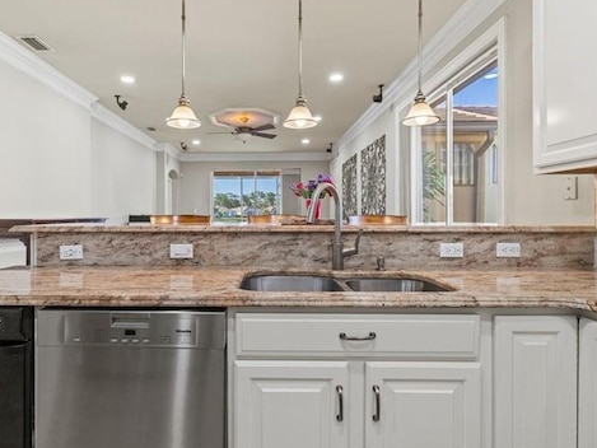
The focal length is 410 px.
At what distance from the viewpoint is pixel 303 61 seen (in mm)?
4171

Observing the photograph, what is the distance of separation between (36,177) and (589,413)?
4624mm

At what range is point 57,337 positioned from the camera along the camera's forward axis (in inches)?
50.9

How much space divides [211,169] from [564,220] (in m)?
8.87

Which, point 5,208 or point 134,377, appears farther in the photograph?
point 5,208

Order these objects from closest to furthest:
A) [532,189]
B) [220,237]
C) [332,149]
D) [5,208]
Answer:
[220,237] → [532,189] → [5,208] → [332,149]

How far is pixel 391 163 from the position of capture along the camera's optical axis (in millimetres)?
5171

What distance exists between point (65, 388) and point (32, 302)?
0.99 feet

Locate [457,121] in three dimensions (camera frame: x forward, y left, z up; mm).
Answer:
(3757, -1383, 904)

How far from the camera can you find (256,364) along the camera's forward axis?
1.34 metres

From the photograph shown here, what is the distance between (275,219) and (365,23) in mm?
1753

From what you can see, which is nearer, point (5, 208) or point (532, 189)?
point (532, 189)

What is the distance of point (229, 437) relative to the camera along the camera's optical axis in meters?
1.34

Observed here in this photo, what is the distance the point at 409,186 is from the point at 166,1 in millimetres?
3116

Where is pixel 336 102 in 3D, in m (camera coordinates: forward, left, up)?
(5.70, -0.51, 1.67)

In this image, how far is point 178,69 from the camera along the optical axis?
4286 mm

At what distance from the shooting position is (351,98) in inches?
217

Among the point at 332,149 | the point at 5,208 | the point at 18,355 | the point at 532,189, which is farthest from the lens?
the point at 332,149

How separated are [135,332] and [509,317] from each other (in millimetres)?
1209

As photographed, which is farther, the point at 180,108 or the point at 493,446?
the point at 180,108

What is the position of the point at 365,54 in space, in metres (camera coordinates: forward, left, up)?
(4.02, -0.64, 1.64)

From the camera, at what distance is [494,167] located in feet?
10.6

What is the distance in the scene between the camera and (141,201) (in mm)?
7659
